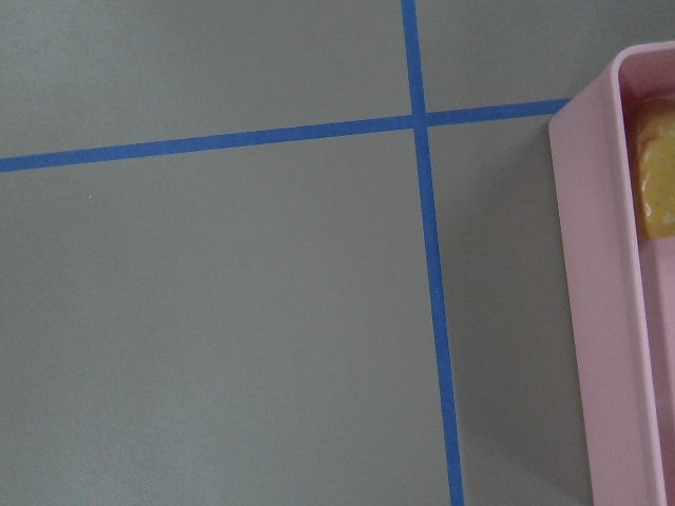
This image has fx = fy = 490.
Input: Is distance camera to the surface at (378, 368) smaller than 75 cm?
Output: yes
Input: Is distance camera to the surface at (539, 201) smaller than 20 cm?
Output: no
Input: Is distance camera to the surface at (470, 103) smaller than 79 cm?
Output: yes
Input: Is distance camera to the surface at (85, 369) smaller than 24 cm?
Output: no
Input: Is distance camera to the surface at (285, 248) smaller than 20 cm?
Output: no
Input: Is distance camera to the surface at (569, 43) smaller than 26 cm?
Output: no
